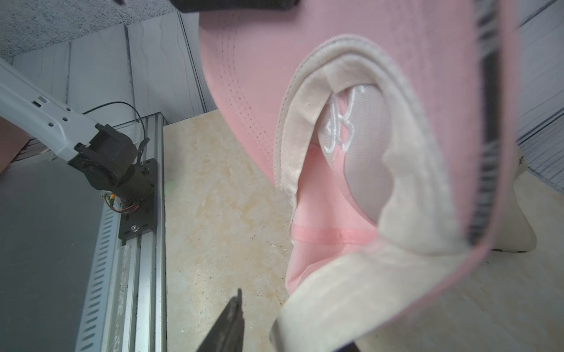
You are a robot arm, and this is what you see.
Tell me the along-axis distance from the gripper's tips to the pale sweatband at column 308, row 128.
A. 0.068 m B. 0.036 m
A

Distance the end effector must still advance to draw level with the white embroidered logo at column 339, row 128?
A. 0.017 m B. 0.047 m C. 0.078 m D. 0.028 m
B

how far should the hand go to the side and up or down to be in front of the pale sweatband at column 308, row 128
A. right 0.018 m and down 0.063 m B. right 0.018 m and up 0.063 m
B

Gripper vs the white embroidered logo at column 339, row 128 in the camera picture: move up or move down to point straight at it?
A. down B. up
B

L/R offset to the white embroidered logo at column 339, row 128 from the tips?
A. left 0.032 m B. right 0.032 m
B

